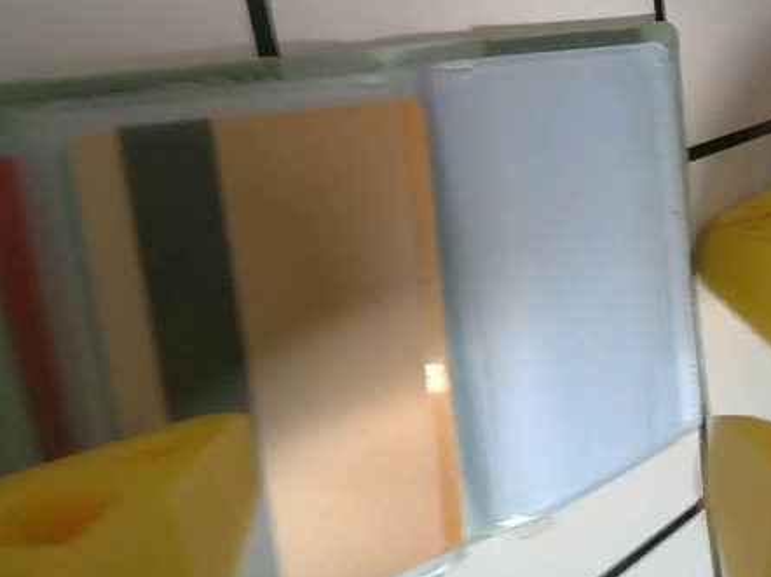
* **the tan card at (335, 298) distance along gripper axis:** 2.7 cm.
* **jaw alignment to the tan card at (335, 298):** Left 2.4 cm, then up 0.6 cm.
